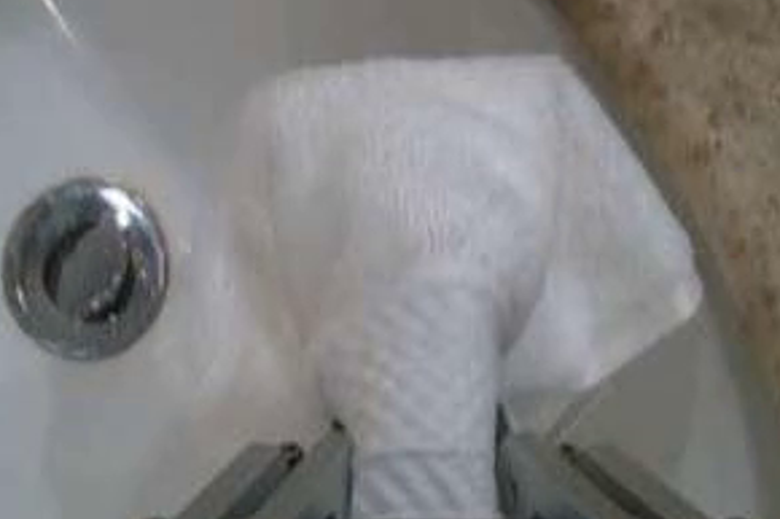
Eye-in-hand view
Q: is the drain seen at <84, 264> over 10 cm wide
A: no
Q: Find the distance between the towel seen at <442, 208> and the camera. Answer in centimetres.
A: 18.6 cm
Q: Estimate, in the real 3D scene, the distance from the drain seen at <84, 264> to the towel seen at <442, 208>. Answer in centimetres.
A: 20.2 cm
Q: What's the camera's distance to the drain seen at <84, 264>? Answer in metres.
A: 0.341 m
